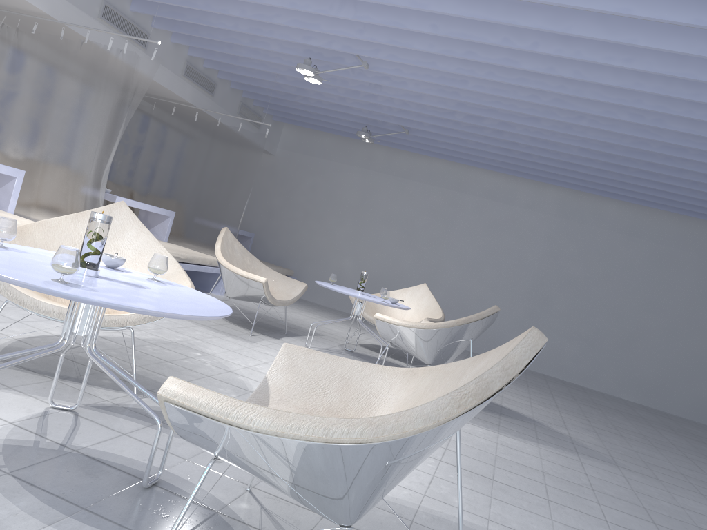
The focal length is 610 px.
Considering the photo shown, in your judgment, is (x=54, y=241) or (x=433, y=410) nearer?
(x=433, y=410)

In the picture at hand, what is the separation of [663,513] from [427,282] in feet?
19.2

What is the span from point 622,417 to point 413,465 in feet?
18.6

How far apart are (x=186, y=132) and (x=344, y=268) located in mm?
3171

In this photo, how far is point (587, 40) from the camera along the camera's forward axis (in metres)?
3.98

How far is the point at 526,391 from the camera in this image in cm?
608

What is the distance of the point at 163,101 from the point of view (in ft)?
24.5

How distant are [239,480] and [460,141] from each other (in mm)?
5978

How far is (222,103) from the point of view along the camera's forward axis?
768 cm

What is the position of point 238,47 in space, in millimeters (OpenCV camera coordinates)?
(-1160, -2192, 6181)

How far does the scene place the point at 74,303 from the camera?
1.79 meters

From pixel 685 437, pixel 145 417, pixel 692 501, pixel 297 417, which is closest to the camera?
pixel 297 417

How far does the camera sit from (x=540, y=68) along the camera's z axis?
4389 millimetres

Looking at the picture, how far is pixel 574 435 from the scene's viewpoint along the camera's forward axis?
4486mm

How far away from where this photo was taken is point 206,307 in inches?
72.4

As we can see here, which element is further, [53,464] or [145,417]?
[145,417]

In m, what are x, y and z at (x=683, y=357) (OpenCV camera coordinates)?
(4.26, 1.20, 7.91)

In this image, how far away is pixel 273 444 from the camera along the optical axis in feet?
3.82

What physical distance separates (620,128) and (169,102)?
5058mm

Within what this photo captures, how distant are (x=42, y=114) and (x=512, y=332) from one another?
627cm

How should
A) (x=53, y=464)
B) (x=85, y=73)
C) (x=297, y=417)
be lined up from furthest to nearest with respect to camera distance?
(x=85, y=73) > (x=53, y=464) > (x=297, y=417)

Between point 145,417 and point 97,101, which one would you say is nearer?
point 145,417

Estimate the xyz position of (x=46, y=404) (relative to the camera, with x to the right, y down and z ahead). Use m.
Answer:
(-1.09, 0.50, 2.17)
